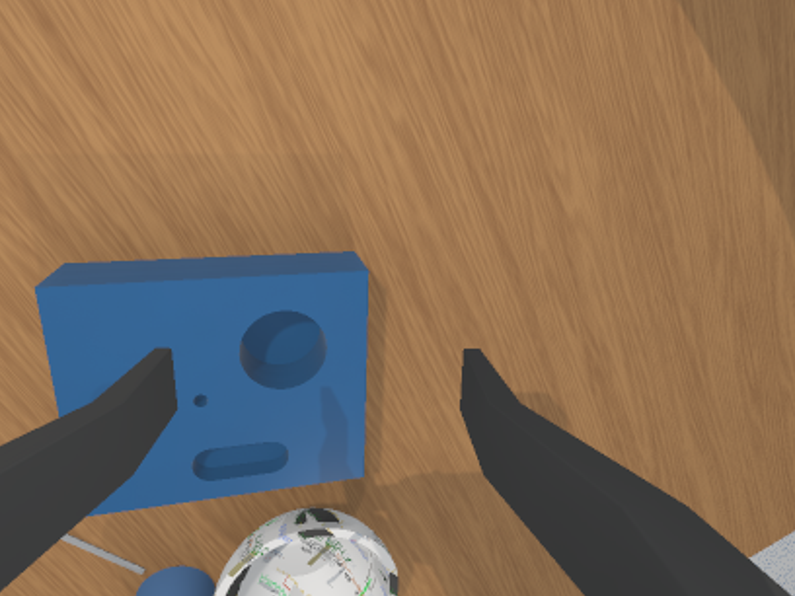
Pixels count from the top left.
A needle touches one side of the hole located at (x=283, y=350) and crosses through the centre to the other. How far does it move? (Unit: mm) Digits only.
40
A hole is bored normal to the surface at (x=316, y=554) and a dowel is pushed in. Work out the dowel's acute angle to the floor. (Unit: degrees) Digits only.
90
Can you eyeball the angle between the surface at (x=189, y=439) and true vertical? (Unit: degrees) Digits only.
90
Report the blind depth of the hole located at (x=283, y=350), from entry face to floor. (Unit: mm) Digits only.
24
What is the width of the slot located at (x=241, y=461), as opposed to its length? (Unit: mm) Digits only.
18
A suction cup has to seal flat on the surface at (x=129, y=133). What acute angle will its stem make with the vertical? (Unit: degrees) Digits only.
0
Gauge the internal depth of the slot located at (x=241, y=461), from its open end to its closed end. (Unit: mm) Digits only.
10
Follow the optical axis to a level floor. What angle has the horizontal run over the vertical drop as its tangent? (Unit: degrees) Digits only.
27
